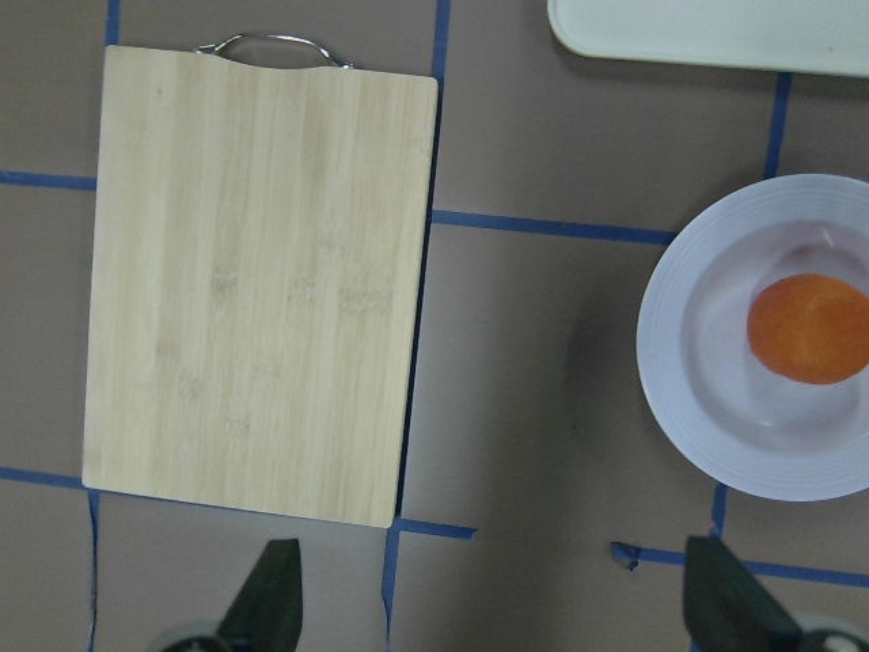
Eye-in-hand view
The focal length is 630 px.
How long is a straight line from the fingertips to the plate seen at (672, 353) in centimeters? approx. 31.5 centimeters
